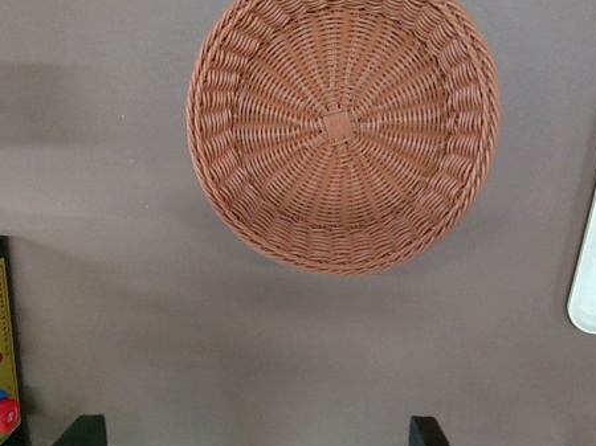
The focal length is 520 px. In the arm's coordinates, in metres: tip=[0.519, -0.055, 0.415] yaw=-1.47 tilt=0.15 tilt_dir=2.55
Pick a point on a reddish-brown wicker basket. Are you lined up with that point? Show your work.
Reddish-brown wicker basket: at (345, 97)
Where the gripper would land: (322, 203)
Offset right in the image ≈ 0.023 m
Offset up in the image ≈ 0.109 m
Image right, in the arm's axes = (cos(yaw), sin(yaw)) = (cos(-1.47), sin(-1.47)) = (0.101, -0.995)
Image up, in the arm's axes = (-sin(yaw), cos(yaw)) = (0.995, 0.101)
Move = offset right × image right + offset up × image up = 0.023 × (0.101, -0.995) + 0.109 × (0.995, 0.101) = (0.111, -0.012) m
Goal = tip + move = (0.519, -0.055) + (0.111, -0.012) = (0.630, -0.067) m
Distance to move = √(0.111² + (-0.012)²) = 0.112 m
Lined up (within 0.02 m)? 0.112 ≥ 0.02, so no
